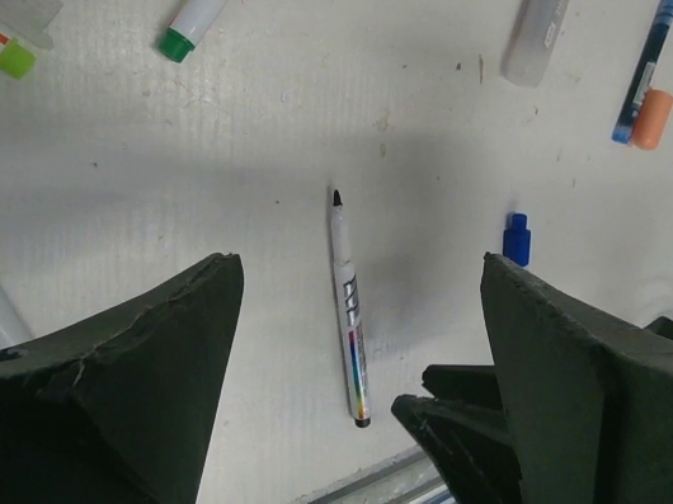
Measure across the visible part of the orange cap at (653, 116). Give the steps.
Real span ≈ 4.2 cm
Edge pixels: (641, 149), (663, 92)
Span in pixels = √((663 - 641)² + (149 - 92)²) = 61 px
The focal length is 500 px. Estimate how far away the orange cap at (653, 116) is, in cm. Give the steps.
Depth = focal length × real span / span in pixels = 500 × 4.2 / 61 = 34.4 cm
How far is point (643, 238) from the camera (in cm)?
42.4
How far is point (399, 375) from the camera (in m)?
0.285
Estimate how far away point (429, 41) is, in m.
0.236
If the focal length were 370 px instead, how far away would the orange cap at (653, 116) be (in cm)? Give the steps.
Depth = focal length × real span / span in pixels = 370 × 4.2 / 61 = 25.5 cm
